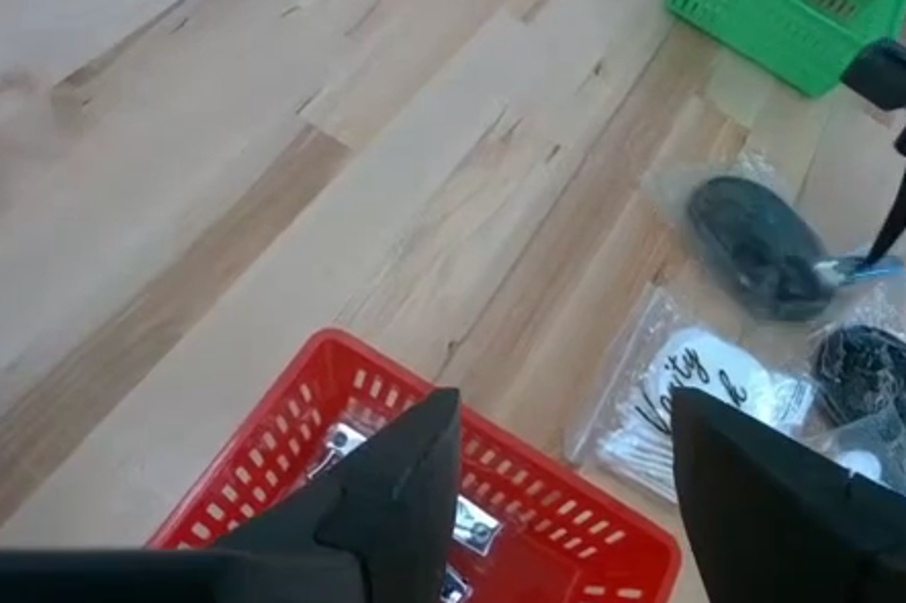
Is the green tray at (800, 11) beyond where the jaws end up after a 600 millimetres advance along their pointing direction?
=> No.
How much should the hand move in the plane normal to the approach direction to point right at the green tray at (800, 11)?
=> 163 millimetres right; 86 millimetres up.
